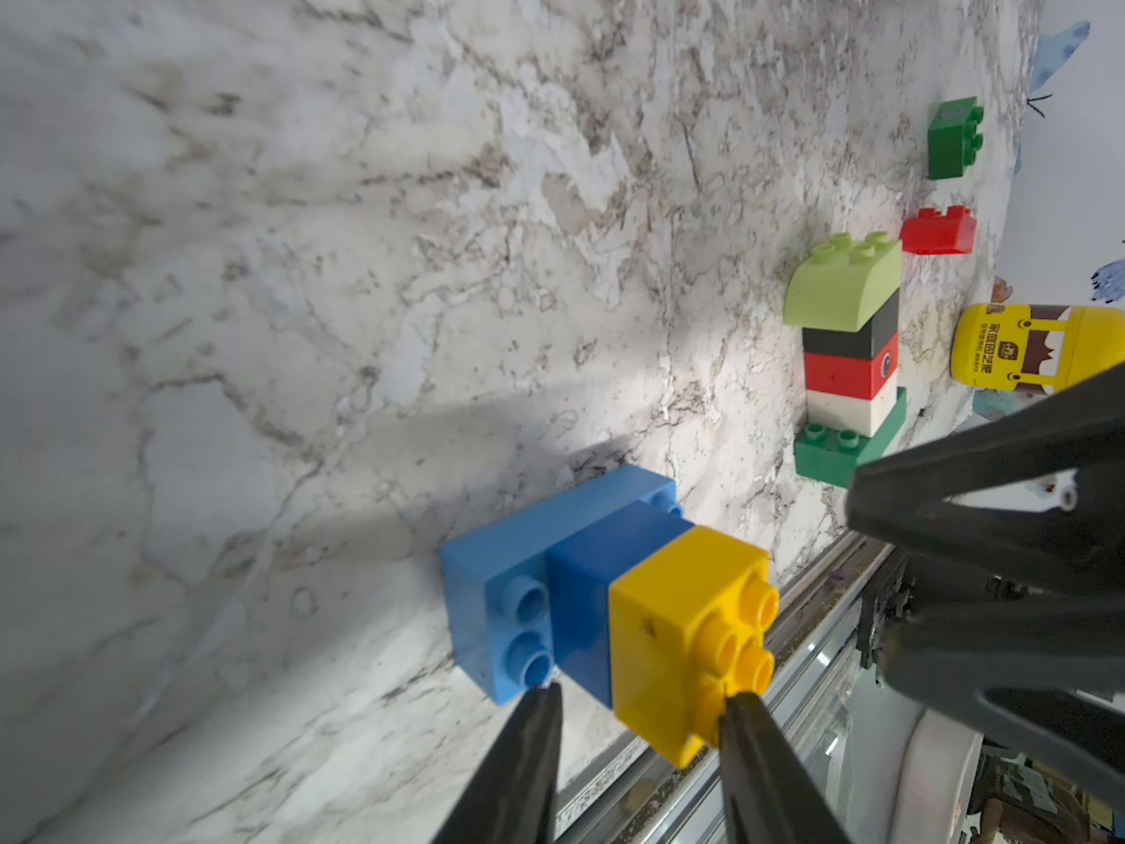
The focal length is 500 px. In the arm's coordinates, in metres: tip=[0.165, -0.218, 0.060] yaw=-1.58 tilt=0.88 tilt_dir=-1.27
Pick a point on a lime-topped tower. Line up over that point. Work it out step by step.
Lime-topped tower: pixel (849, 356)
Where the gripper would land: (634, 709)
Offset right in the image ≈ 0.171 m
Offset up in the image ≈ 0.048 m
Image right, in the arm's axes = (cos(yaw), sin(yaw)) = (cos(-1.58), sin(-1.58)) = (-0.009, -1.000)
Image up, in the arm's axes = (-sin(yaw), cos(yaw)) = (1.000, -0.009)
Move = offset right · image right + offset up · image up = 0.171 · (-0.009, -1.000) + 0.048 · (1.000, -0.009) = (0.046, -0.171) m
New position = tip + move = (0.165, -0.218) + (0.046, -0.171) = (0.211, -0.389) m
Length of the move = √(0.046² + (-0.171)²) = 0.177 m
Already lined up (within 0.02 m)? 0.177 ≥ 0.02, so no
